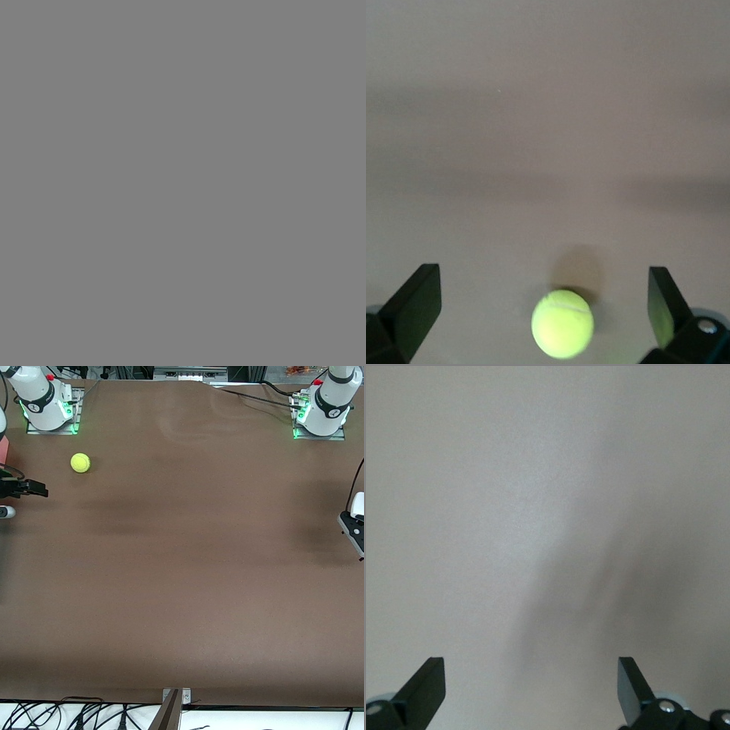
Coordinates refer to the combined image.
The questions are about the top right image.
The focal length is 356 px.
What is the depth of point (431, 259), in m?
0.443
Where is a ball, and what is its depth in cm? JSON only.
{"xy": [563, 325], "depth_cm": 36.8}
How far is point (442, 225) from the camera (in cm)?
41.8
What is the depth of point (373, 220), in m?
0.438
